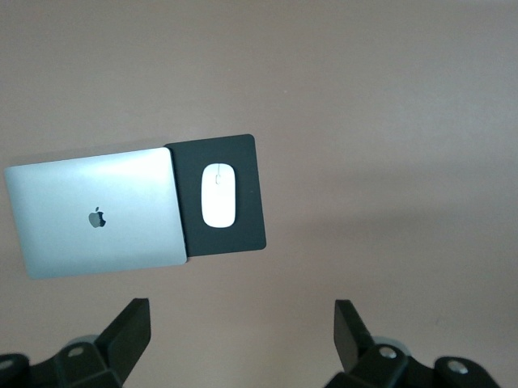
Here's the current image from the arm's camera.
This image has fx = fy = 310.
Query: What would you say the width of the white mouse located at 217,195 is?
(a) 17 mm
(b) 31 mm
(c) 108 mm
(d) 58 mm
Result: d
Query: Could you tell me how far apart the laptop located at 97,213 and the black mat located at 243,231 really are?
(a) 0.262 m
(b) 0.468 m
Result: a
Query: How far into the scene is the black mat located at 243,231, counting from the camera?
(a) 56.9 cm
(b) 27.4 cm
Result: a
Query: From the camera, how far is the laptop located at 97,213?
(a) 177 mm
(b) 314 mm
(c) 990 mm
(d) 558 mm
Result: d
